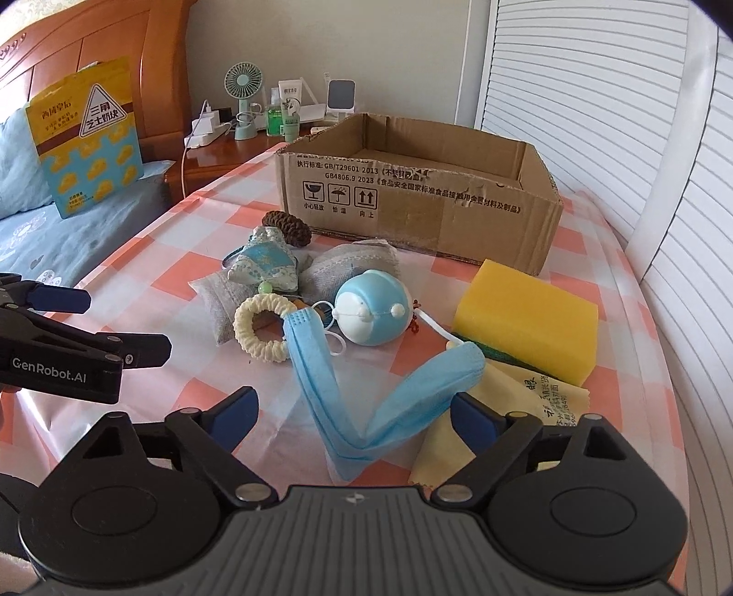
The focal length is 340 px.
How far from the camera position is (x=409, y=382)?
0.154 m

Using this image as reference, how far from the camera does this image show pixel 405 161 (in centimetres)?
44.9

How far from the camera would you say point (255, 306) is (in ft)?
0.685

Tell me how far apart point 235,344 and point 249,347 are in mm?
22

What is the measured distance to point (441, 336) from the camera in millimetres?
232

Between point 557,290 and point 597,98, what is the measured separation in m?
0.465

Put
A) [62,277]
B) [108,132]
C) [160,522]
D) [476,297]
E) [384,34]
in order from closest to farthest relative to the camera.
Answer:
1. [160,522]
2. [476,297]
3. [62,277]
4. [108,132]
5. [384,34]

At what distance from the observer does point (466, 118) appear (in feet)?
2.991

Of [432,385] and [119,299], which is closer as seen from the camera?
[432,385]

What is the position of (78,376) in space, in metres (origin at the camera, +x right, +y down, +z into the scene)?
(-0.103, 0.023, 0.094)

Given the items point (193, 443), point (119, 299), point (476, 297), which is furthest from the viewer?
point (119, 299)

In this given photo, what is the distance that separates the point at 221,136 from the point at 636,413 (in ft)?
3.291

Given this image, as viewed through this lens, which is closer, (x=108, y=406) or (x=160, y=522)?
(x=160, y=522)

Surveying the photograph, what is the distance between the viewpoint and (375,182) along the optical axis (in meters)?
0.268

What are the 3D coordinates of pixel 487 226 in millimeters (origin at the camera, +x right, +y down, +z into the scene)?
(107, -73, 261)

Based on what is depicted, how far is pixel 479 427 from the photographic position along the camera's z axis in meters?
0.109

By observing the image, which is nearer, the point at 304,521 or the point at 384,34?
the point at 304,521

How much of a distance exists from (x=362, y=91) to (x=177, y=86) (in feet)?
1.759

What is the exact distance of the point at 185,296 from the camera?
256 millimetres

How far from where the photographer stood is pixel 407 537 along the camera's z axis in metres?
0.046

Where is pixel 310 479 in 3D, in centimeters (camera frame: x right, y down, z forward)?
(-2.3, 8.2, 15.6)

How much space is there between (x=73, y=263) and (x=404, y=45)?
99.8 cm

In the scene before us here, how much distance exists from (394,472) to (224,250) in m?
0.248
